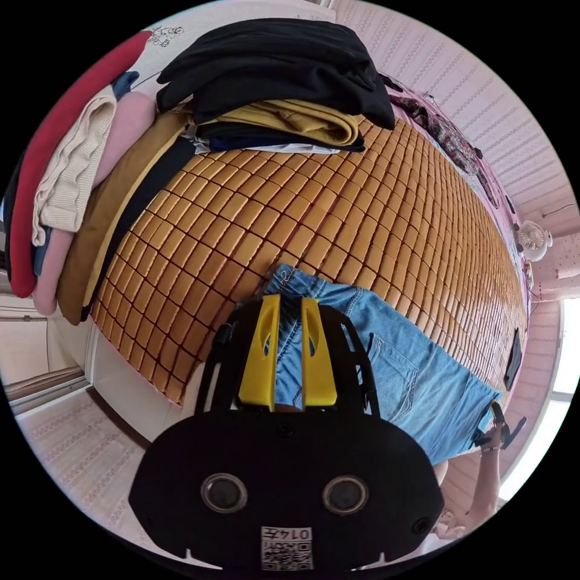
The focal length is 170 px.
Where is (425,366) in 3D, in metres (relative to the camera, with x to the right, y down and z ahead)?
(0.223, 0.120, 0.221)

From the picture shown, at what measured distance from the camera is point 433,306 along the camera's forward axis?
0.243m

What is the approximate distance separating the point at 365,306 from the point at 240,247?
0.181 meters

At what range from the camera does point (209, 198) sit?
0.204 metres

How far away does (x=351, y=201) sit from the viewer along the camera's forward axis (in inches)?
9.22

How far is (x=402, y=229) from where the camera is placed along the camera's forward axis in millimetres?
243

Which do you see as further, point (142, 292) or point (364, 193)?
point (364, 193)

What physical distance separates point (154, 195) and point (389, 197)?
15.49 inches

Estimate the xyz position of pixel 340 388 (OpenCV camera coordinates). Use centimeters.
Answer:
(2.0, 3.9, 6.4)

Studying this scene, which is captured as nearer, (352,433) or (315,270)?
(352,433)

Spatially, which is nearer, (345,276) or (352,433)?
(352,433)

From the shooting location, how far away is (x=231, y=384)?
0.063 m

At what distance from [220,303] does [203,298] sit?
0.024m

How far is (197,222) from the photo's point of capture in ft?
0.655

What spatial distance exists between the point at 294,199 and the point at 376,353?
246mm

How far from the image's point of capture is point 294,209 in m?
0.215

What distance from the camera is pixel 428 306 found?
23.9cm

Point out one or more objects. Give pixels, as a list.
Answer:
- waistband [290,281]
